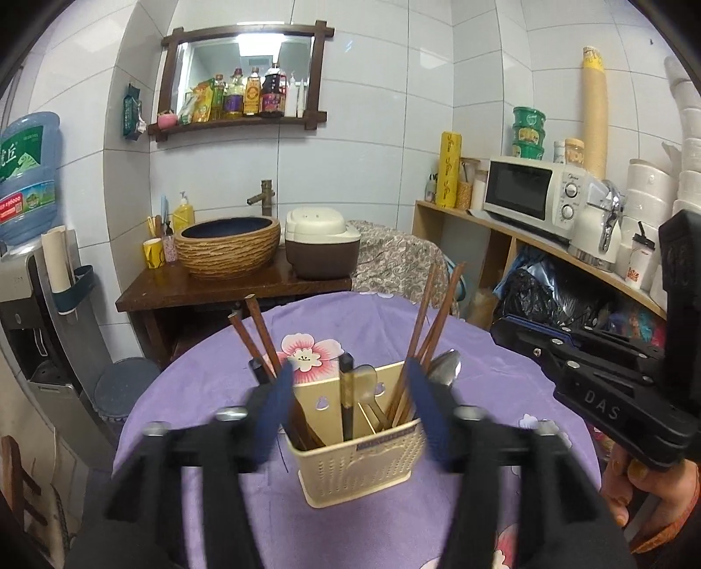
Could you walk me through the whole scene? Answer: A cream container of chopsticks and spoons sits on a table covered with a purple flowered cloth, with blurry black gripper parts in front of it. Behind it are a round basin, a rice cooker and a mirror on a white tiled wall. A microwave and a kettle stand on a wooden shelf to the right, and a water dispenser is on the left.
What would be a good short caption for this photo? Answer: Utensils on a purple tablecloth
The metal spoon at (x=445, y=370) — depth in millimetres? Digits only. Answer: 229
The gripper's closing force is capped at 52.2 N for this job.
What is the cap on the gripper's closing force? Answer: The closing force is capped at 52.2 N.
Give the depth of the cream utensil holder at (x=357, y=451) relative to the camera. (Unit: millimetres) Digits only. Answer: 186
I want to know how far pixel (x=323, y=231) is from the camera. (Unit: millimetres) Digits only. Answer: 730
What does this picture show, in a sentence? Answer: It shows a gripper's view of a utensil container on a cloth-covered table in a tiled room with kitchen appliances.
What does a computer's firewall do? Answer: A firewall monitors network traffic and blocks connections that its rules don't allow.
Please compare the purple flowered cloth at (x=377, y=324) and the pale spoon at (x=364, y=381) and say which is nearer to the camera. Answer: pale spoon
